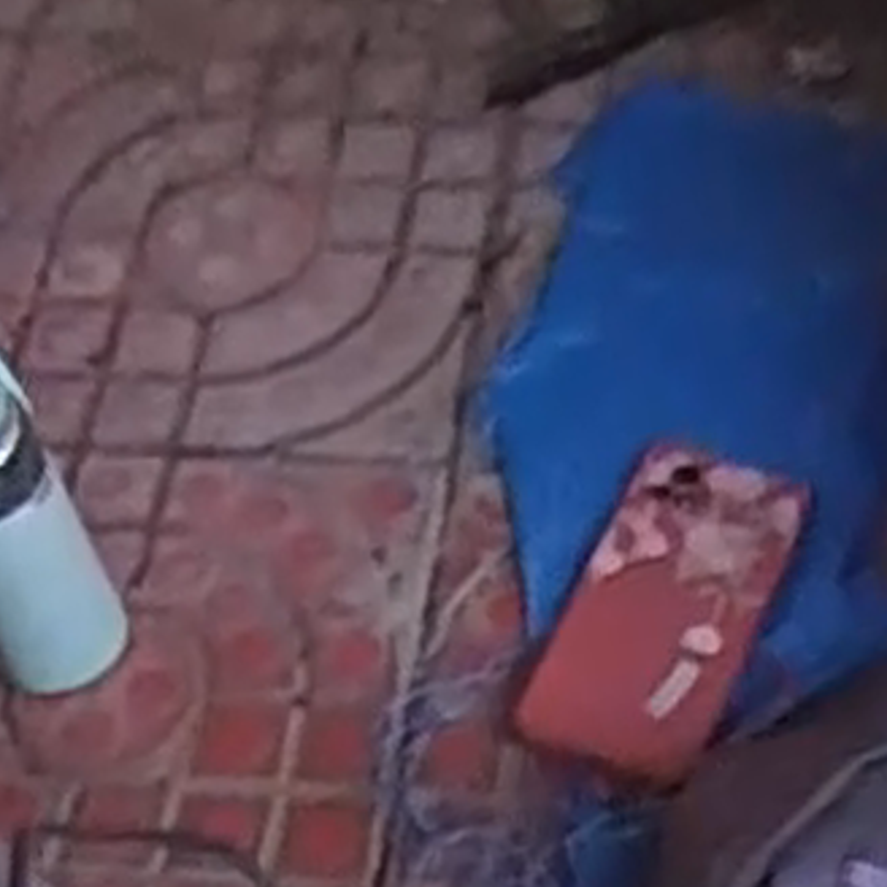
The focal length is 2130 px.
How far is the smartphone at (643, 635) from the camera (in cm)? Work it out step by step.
Opposite edges: (728, 459), (596, 763)
Actual span parallel to the image plane ≈ 13.7 cm
Span in the image = √((728 − 596)² + (763 − 459)²) = 331 px
Depth = focal length × actual span / span in the image = 2130 × 13.7 / 331 = 88.2 cm
